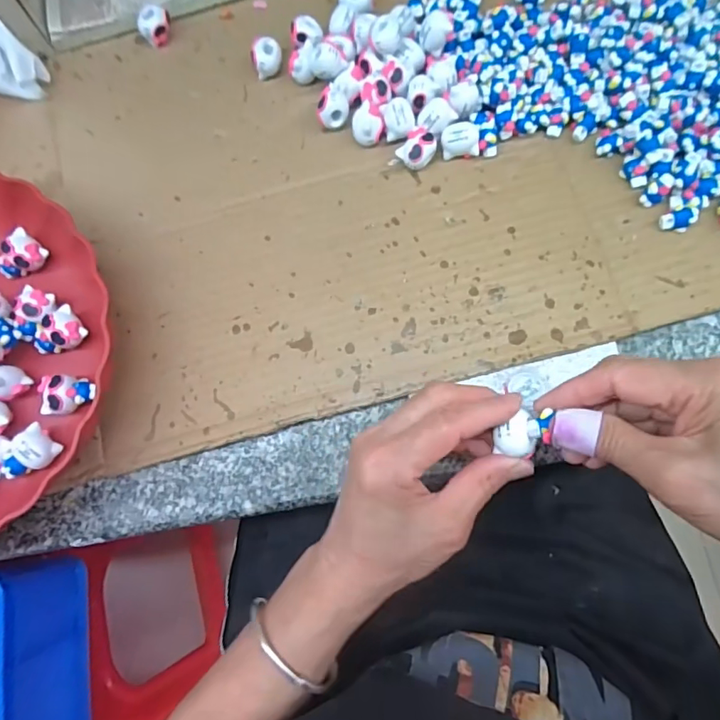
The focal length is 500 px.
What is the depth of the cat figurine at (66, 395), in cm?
32.3
